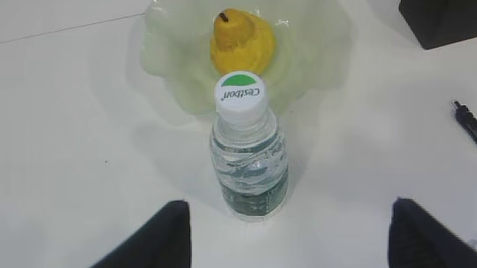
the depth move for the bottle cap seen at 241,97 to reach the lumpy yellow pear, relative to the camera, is farther
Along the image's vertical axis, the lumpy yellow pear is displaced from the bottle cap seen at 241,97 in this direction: up.
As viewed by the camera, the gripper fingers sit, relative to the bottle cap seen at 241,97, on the right.
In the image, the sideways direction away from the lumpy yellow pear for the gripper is right.
